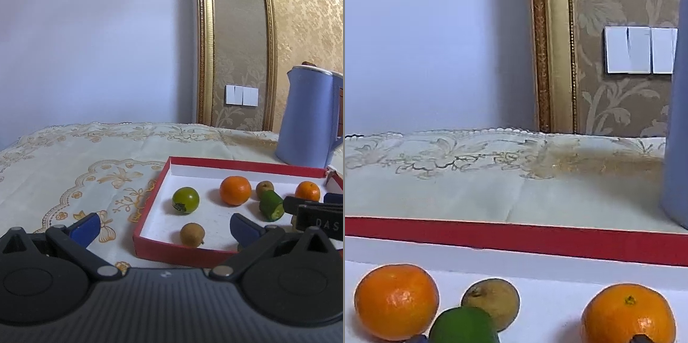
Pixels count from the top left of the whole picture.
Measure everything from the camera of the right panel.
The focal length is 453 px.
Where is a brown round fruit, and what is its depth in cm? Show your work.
Location: (492, 302)
Opposite edges: (473, 284), (516, 317)
Apparent size = sqrt((516 - 473)^2 + (317 - 284)^2) = 54 px
Physical size ≈ 2.8 cm
Depth = focal length * physical size / apparent size = 453 * 2.8 / 54 = 23.5 cm
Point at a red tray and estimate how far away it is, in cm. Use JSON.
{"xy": [548, 238], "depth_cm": 27.4}
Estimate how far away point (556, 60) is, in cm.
78.5
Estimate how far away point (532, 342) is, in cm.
23.0
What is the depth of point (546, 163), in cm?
49.6
